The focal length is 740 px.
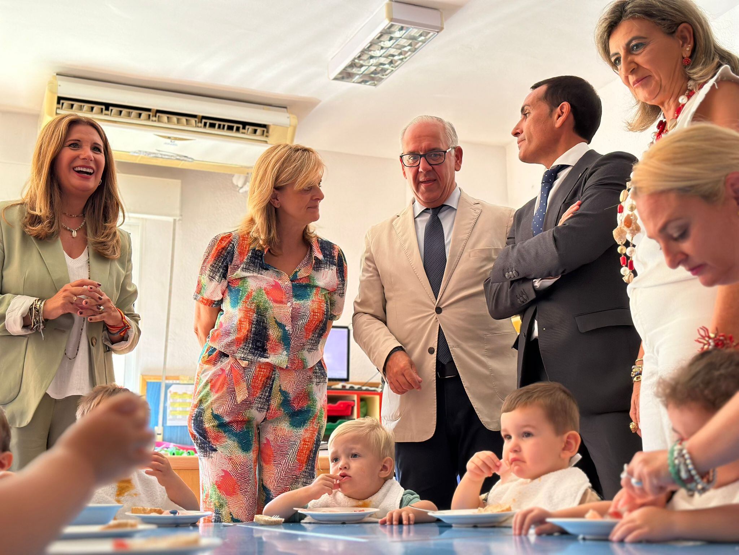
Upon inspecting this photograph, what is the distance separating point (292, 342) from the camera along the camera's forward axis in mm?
2092

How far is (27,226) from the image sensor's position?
2074mm

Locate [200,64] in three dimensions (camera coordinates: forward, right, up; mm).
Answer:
(4074, -931, 1172)

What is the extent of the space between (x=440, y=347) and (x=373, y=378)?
10.4 feet

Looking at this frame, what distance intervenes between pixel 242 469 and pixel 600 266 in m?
1.08

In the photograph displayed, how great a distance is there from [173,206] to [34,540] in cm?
457

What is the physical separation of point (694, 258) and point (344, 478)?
3.75 ft

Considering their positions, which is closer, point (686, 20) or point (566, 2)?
point (686, 20)

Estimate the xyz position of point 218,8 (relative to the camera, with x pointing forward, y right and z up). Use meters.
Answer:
(3.51, -0.72, 1.28)

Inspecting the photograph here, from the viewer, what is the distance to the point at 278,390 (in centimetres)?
204

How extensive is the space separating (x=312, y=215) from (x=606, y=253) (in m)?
0.86

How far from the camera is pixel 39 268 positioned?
2070 mm

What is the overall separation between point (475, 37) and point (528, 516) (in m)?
3.24

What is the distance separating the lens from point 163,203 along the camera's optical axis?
491 cm

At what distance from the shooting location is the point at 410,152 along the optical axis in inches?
95.7

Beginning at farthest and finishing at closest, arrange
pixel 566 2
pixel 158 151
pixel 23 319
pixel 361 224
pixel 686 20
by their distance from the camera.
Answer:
pixel 361 224, pixel 158 151, pixel 566 2, pixel 23 319, pixel 686 20

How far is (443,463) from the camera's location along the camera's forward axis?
2127mm

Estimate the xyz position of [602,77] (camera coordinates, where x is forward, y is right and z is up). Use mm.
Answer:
(4363, 1375, 1179)

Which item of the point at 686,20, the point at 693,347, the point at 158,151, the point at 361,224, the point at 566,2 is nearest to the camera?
the point at 693,347

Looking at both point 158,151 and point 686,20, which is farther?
point 158,151

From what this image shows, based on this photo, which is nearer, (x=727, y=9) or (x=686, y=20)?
(x=686, y=20)

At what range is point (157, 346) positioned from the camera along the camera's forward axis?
488cm

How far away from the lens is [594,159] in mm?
2062
